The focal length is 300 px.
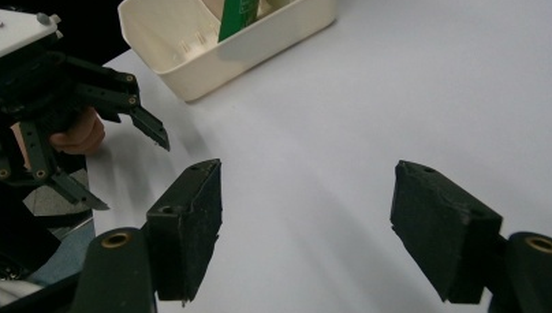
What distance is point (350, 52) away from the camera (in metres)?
0.310

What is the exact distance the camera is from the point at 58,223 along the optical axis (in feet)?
4.022

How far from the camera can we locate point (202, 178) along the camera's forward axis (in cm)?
8.7

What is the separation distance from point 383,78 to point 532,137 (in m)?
0.120

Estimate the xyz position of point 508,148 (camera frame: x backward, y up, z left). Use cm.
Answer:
(-19.1, 0.5, -15.2)

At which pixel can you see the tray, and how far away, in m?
[194, 60], 0.305 m

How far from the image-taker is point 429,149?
0.209 m

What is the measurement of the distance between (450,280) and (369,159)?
6.13 inches

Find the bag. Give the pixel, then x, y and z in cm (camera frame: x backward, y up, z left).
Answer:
(238, 10), at (-29.3, 14.4, 3.7)

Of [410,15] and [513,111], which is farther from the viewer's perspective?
[410,15]

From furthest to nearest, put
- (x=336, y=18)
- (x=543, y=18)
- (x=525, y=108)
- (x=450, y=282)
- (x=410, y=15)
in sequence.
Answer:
(x=336, y=18) > (x=410, y=15) > (x=543, y=18) > (x=525, y=108) > (x=450, y=282)

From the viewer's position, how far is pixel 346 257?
184 mm

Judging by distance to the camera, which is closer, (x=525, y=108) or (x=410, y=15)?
(x=525, y=108)

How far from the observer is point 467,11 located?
289 millimetres

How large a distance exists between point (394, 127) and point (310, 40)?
172mm

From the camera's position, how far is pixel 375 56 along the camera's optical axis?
0.960 feet

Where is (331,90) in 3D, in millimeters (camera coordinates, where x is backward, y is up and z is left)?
(-283, 63, -53)

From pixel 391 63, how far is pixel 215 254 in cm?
23.0

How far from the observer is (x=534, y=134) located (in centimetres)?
19.0
